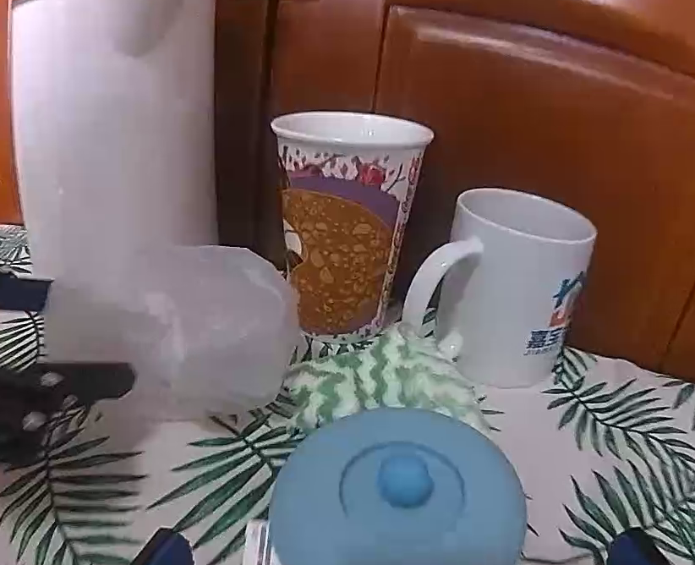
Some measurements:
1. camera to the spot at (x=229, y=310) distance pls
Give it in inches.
about 9.1 in
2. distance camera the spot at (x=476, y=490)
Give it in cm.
about 17.2 cm
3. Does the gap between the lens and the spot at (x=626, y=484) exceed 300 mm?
no
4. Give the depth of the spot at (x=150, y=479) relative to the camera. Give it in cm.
about 21.3 cm
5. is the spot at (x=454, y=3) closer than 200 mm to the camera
no
